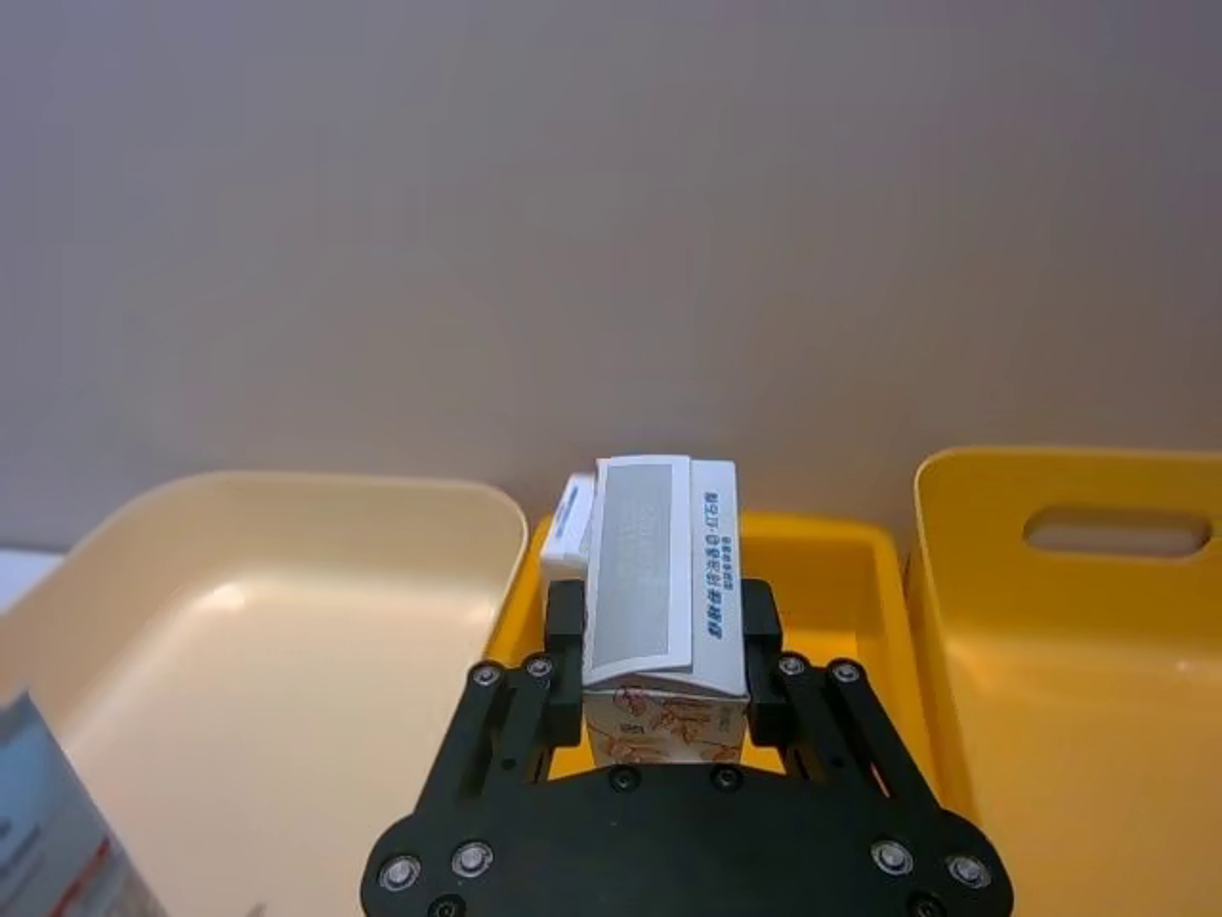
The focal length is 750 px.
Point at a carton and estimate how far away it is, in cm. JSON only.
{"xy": [663, 679], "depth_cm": 14.7}
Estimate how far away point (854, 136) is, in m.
0.283
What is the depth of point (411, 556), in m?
0.450
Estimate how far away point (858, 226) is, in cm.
30.2
